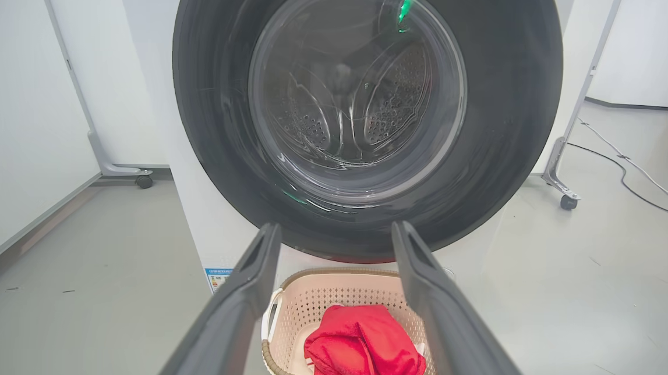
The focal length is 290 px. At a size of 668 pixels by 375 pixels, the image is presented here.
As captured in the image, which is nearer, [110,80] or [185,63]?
[185,63]

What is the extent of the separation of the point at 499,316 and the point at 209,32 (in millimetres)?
719

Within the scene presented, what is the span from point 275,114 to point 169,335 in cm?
47.4

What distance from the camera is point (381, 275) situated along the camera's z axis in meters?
0.51

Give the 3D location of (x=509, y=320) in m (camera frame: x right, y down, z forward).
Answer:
(0.362, 0.275, 0.580)

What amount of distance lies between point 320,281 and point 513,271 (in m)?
0.51

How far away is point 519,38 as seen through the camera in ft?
0.96

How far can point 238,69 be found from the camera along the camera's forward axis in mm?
365

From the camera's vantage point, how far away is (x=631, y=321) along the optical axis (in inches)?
22.74

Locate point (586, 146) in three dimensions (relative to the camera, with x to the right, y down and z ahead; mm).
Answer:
(1387, -226, 1514)

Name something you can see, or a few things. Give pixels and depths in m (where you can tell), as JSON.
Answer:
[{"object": "cable", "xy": [643, 171]}, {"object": "castor", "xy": [144, 181], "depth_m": 1.029}]

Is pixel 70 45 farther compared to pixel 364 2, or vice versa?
pixel 70 45

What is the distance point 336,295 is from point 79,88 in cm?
101.1

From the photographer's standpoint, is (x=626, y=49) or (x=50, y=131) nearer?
(x=50, y=131)

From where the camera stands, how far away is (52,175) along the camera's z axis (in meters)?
0.77

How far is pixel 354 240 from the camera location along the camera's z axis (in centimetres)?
43.2

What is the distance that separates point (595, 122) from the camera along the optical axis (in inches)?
74.76

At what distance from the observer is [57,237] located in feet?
2.57
